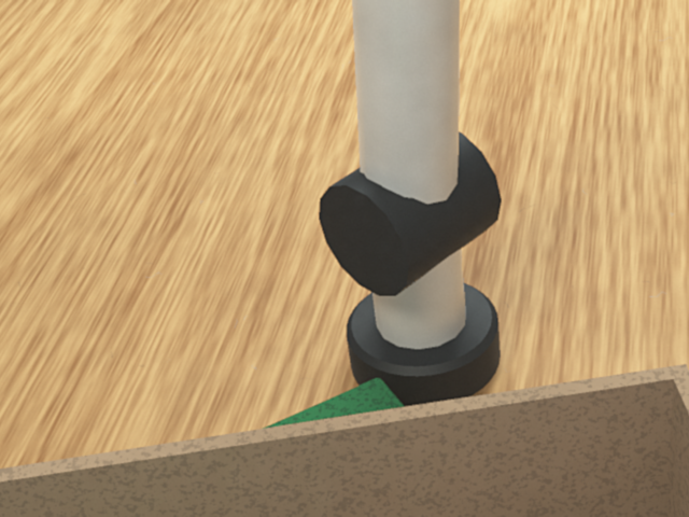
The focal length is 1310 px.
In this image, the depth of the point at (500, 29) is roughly 1170 millimeters.
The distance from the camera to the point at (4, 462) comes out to 798 millimeters.
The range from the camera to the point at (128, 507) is 633 millimeters.
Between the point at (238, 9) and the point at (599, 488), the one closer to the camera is the point at (599, 488).
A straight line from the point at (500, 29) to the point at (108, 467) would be 680 millimeters long.
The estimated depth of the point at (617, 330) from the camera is 830 millimeters.
